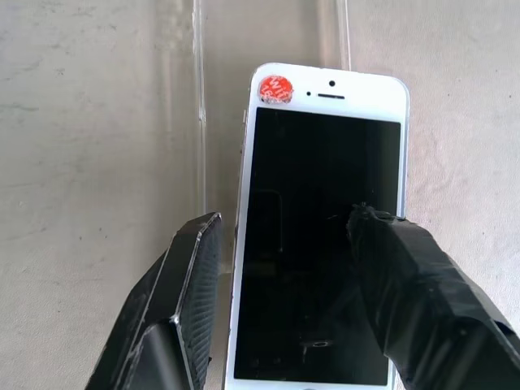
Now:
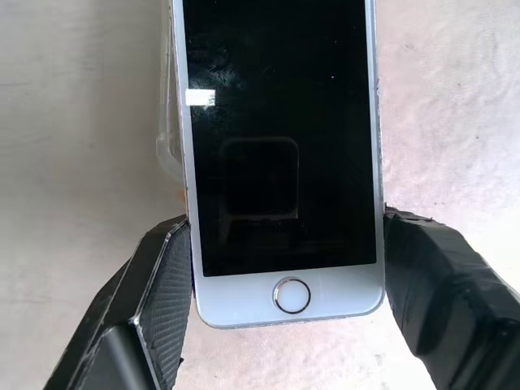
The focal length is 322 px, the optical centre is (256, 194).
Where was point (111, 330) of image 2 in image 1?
on the gripper
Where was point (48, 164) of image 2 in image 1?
[37, 253]
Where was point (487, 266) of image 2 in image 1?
on the gripper
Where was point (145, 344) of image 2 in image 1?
on the gripper
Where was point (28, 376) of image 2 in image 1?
out of view
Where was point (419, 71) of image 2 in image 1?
hidden
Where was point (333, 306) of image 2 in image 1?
out of view
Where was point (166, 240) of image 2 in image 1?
on the gripper
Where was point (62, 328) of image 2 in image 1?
out of view
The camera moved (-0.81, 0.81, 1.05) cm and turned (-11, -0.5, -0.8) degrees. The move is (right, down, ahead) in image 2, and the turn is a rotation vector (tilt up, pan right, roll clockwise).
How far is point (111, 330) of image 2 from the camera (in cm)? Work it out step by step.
In image 1: it moves with the camera, so can't triangulate
Estimated depth ≈ 5.6 cm
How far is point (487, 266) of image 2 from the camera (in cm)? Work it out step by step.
In image 1: it moves with the camera, so can't triangulate
Estimated depth ≈ 6.3 cm
